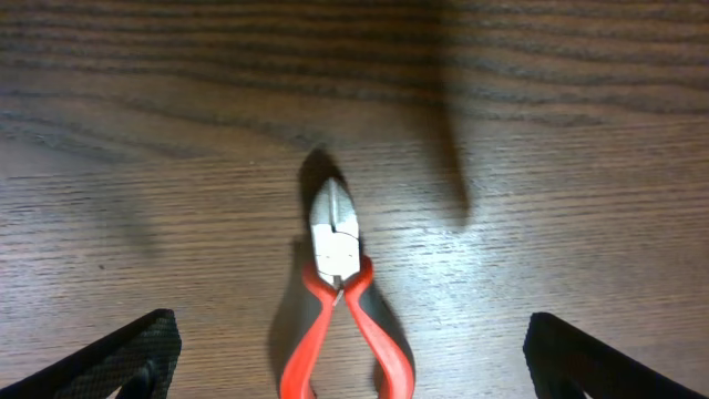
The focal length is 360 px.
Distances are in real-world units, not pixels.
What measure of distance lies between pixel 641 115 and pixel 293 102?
0.318 feet

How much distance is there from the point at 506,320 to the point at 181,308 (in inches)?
4.65

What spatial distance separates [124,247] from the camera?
0.11 m

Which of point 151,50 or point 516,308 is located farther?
point 516,308

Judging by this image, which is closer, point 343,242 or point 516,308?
point 343,242

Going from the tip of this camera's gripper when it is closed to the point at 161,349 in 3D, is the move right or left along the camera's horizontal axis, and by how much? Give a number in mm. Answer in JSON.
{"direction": "left", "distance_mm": 46}

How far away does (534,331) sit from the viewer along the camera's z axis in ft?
0.30

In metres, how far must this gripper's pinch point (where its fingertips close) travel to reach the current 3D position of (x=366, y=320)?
0.02

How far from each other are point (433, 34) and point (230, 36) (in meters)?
0.05

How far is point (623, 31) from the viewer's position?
0.292 ft

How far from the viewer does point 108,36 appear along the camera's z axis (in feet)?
0.26

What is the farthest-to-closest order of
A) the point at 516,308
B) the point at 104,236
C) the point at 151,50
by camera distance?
1. the point at 516,308
2. the point at 104,236
3. the point at 151,50

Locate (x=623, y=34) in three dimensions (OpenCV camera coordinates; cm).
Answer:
(6.8, -4.1, 8.9)

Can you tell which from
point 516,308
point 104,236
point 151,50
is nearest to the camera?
point 151,50

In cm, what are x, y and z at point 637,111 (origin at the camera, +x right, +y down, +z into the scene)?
(8.0, -2.4, 9.9)

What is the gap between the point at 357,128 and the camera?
9.5 cm

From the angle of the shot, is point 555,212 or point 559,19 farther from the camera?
point 555,212

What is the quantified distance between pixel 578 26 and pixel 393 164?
5.7cm

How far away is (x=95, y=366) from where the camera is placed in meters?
0.07

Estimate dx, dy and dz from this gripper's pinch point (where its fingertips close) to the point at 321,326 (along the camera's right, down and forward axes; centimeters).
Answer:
(-0.9, 0.5, 1.8)

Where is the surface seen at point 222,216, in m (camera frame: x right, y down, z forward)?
(-0.038, 0.005, 0.105)

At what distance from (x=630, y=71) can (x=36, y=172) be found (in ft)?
0.52

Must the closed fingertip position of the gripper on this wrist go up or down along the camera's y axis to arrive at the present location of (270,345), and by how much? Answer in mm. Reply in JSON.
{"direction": "down", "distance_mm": 20}

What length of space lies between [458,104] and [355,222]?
0.04 metres

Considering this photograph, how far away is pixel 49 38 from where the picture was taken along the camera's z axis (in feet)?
0.26

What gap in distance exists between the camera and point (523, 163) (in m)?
0.10

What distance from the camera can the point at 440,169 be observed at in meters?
0.10
